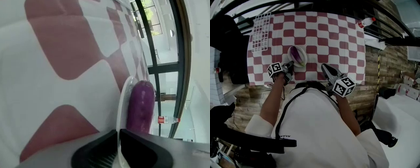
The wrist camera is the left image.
1. From where the camera is, is the red-and-white sign at <161, 119> the more distant one compared to point <73, 135>?
Yes
2. how much further back is point <110, 57> compared to point <97, 141>
Report lengths in centimeters.
About 4.9 centimetres
3. What distance is point <80, 92> from the camera at in centimeters?
About 7.3 centimetres
4. Does point <69, 78> appear closer to the camera than point <117, 101> in this picture?
Yes
5. Say the depth of point <174, 72>. Report lengths in centimeters.
About 46.0 centimetres
6. Not the pixel distance, the real one: how far is point <73, 135> from the red-and-white sign at <161, 119> in centimeters?
About 75.5 centimetres
